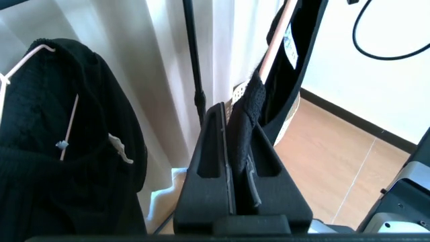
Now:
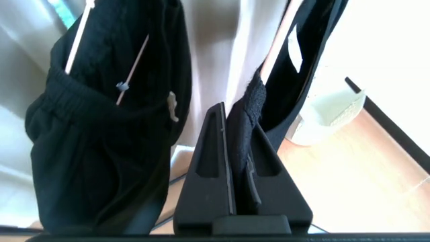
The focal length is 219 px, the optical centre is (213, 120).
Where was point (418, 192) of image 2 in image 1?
[373, 153]
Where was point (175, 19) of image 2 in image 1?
[99, 74]
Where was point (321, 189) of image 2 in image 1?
[297, 182]
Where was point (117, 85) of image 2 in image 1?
[56, 145]
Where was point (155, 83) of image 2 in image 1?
[93, 132]
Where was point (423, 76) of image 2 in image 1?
[334, 60]
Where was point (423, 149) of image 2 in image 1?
[361, 117]
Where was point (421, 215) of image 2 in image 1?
[382, 172]
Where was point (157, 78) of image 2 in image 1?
[94, 127]
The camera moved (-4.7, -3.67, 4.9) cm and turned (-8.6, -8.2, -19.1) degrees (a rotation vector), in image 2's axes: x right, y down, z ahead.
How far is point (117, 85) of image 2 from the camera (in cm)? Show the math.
In image 1: (56, 145)
Lens distortion: small
Corrected for the turn = (56, 145) rotated by (8.6, 8.2, 19.1) degrees = (103, 68)
Shift in y = 68 - 85 = -17 px
Pixels from centre = 68 - 120 = -52 px
Depth = (focal length · move down - pixels from centre · move ahead) / shift = (219 · (-3.67) - (-52) · 4.9) / (-17) = (-803.73 - (-254.8)) / (-17) = -548.93 / (-17) = 32.3 cm
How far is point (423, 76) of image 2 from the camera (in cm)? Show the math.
In image 1: (334, 60)
Lens distortion: small
Corrected for the turn = (334, 60) rotated by (8.6, 8.2, 19.1) degrees = (406, 71)
Shift in x = 406 - 423 = -17 px
Pixels from centre = 406 - 213 = 193 px
Depth = (focal length · move right - pixels from centre · move ahead) / shift = (219 · (-4.7) - 193 · 4.9) / (-17) = (-1029.3 - 945.7) / (-17) = -1975 / (-17) = 116.2 cm
